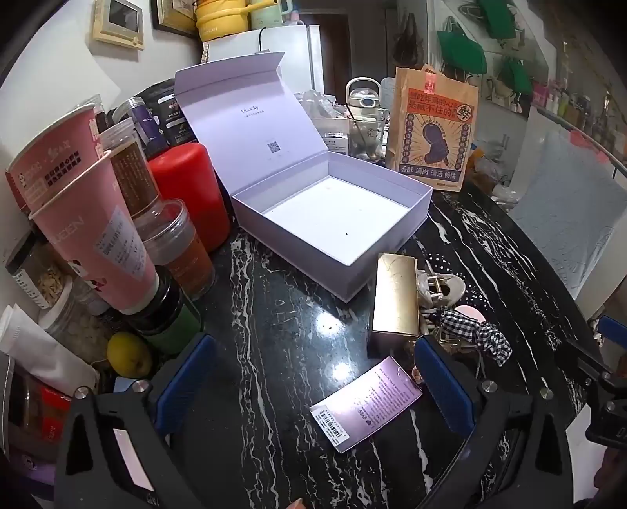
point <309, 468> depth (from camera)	15 cm
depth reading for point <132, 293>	16 cm
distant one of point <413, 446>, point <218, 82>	point <218, 82>
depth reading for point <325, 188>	43 cm
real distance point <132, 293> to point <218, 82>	39 cm
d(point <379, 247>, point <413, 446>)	21 cm
